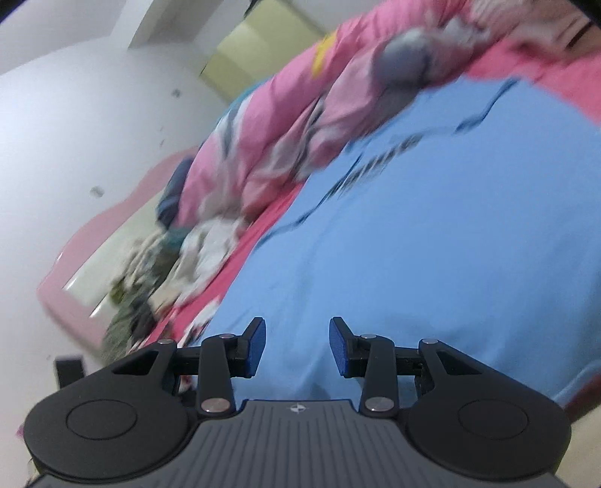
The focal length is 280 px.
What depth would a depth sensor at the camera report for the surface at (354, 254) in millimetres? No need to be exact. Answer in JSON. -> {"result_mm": 236}
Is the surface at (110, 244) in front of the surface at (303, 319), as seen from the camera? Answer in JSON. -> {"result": false}
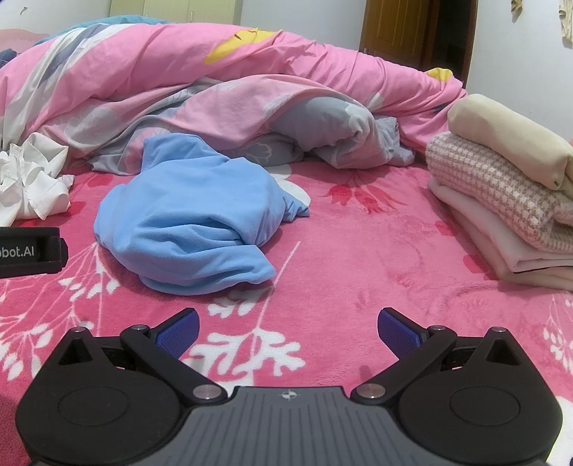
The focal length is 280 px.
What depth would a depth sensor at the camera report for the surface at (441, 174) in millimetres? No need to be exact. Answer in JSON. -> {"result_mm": 416}
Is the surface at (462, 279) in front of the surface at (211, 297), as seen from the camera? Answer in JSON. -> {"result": false}
